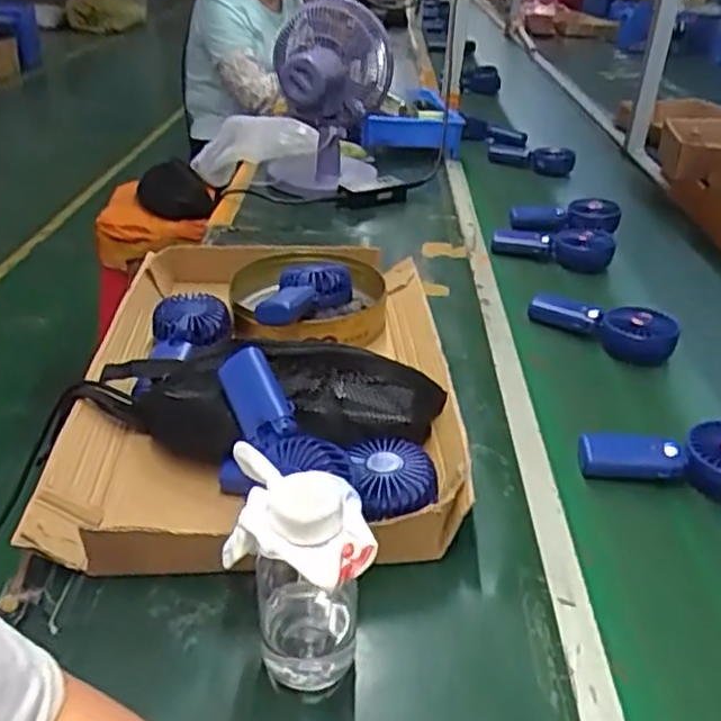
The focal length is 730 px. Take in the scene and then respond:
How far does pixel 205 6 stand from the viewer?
5.219 feet

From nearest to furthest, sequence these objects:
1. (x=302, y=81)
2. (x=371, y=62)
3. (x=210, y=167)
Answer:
(x=302, y=81)
(x=371, y=62)
(x=210, y=167)

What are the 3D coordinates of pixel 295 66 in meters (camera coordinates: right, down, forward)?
(-0.097, -0.435, 1.073)

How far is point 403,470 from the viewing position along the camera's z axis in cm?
59.8

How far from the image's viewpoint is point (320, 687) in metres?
0.478

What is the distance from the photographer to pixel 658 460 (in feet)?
2.180

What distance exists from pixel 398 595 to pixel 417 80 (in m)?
1.355

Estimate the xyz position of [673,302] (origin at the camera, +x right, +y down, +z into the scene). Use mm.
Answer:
(438, -82, 1010)

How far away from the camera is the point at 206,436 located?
642 millimetres

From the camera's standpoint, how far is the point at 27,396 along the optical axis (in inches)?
80.38

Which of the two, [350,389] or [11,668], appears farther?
[350,389]

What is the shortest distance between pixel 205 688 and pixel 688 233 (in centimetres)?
108.5

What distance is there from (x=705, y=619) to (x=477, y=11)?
8.165ft

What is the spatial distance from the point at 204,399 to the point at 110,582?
0.546ft

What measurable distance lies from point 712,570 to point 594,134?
1234mm

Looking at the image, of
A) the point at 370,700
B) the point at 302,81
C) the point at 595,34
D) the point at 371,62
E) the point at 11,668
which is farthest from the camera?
the point at 595,34

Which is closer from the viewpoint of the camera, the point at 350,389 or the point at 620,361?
the point at 350,389

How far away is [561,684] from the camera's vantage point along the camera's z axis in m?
0.487

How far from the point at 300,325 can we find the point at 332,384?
139 mm

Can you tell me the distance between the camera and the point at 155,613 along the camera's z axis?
20.87 inches

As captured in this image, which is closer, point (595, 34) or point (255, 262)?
point (255, 262)

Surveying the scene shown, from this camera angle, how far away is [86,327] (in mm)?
2100

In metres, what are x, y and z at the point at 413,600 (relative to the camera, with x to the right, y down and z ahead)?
(0.039, 0.179, 0.543)
